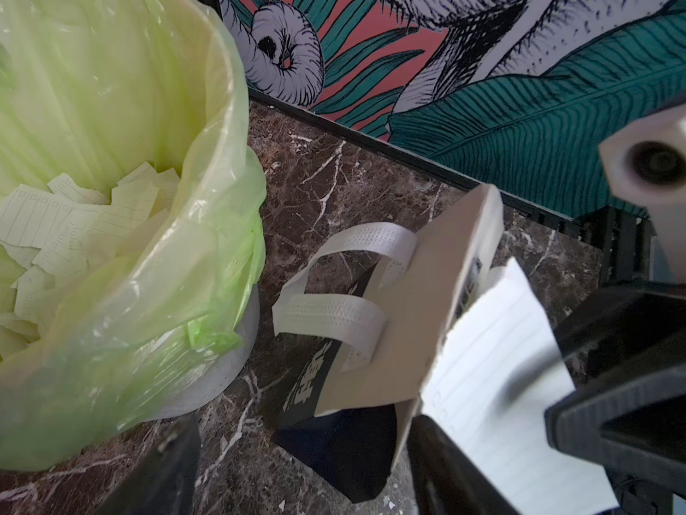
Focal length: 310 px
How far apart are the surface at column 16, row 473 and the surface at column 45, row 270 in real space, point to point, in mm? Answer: The distance is about 212 millimeters.
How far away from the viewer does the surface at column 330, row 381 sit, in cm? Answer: About 18.7 centimeters.
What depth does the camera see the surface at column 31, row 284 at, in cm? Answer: 25.3 centimeters.
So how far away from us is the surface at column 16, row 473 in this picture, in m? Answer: Maybe 0.284 meters.
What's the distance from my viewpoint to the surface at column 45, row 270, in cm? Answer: Around 26.3 centimeters.
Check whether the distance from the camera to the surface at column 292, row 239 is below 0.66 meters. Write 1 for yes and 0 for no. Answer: 1
